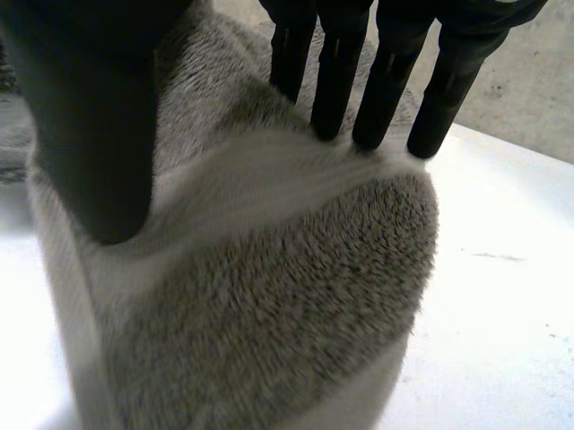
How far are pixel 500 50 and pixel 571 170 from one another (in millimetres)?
224

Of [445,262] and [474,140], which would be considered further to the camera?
[474,140]

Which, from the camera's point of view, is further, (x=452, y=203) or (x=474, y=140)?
(x=474, y=140)

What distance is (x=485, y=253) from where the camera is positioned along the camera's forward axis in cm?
21.0

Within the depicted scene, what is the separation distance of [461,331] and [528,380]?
30 millimetres

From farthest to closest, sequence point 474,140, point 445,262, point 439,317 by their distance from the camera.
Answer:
1. point 474,140
2. point 445,262
3. point 439,317

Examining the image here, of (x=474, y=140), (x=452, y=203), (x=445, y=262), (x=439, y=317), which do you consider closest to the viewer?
(x=439, y=317)

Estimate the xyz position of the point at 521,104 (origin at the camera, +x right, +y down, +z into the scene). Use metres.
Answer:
(0.401, -0.182, 0.591)

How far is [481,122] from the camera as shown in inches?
24.70

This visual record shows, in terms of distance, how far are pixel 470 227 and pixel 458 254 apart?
44mm

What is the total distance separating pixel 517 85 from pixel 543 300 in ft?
1.775

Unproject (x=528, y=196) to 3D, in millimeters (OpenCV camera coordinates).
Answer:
(230, -15, 329)

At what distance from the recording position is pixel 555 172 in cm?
47.4

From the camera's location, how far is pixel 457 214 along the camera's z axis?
24.8 centimetres

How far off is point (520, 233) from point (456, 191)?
2.33 inches

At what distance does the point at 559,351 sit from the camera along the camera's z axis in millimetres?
157

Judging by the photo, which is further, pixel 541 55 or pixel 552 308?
pixel 541 55

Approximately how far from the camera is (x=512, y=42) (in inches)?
22.38

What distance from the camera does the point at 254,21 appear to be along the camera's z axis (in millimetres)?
761

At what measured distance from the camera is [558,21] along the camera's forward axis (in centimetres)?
53.5

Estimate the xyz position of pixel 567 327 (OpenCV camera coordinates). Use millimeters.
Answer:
(137, 56, 169)

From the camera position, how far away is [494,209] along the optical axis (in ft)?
0.904
